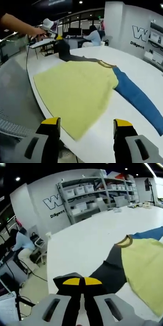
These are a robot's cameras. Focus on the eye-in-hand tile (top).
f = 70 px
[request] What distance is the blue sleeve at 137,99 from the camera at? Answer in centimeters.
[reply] ~22.8 cm
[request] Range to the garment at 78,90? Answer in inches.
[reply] ~10.7 in
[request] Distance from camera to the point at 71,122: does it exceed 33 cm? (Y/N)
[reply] N
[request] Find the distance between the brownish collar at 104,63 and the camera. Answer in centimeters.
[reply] ~46.5 cm
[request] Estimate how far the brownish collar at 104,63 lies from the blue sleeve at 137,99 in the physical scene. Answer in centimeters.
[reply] ~31.1 cm
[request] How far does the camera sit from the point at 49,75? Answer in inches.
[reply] ~13.8 in
